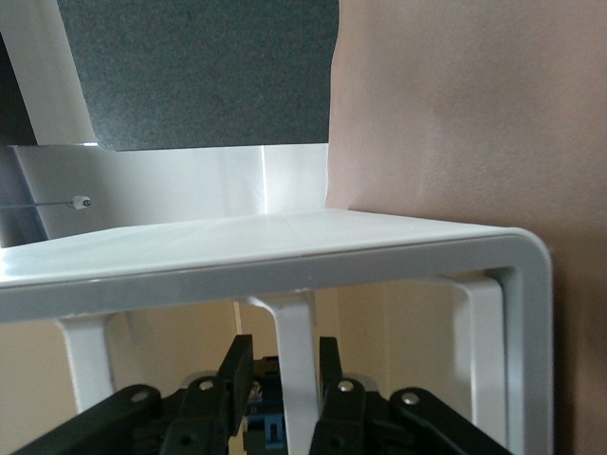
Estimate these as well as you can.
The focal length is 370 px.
Operator: How far does the white upright bar at (293, 350) lie from the point of view of this shot?
a: 8.0 cm b: 18.3 cm c: 27.7 cm d: 12.1 cm
Robot: d
Operator: Can you tell how far the spot at (576, 17) is from the camera?
a: 11.7 cm b: 6.5 cm
Robot: a
Operator: Who's farther from the camera here, the spot at (430, 320) or the spot at (360, 267)?
a: the spot at (430, 320) b: the spot at (360, 267)
Robot: a
Operator: Tell me the distance from the camera to the spot at (304, 265).
a: 2.1 cm b: 6.4 cm c: 3.6 cm d: 11.2 cm
Robot: d
Operator: How far off is the spot at (358, 429) from whoever took this picture?
a: 9.2 cm b: 4.2 cm
Robot: a
